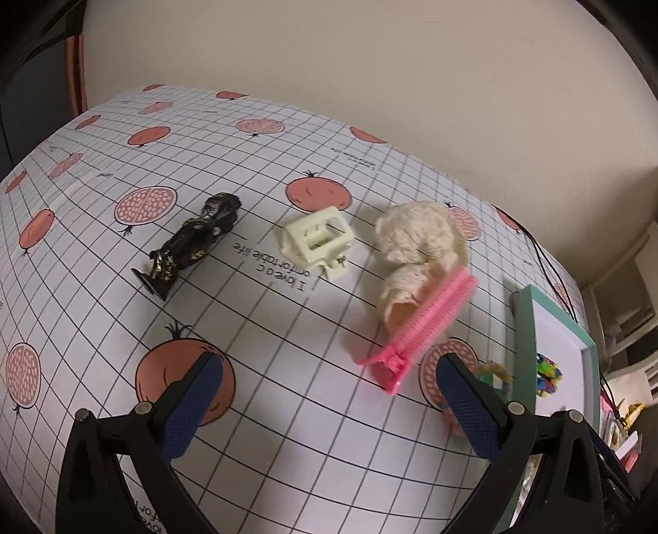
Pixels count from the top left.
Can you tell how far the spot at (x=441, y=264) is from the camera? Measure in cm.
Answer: About 19.9 cm.
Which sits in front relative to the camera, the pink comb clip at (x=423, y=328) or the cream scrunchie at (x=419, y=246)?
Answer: The pink comb clip.
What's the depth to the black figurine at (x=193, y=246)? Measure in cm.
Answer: About 15.4 cm.
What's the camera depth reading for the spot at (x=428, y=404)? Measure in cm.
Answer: About 16.5 cm.
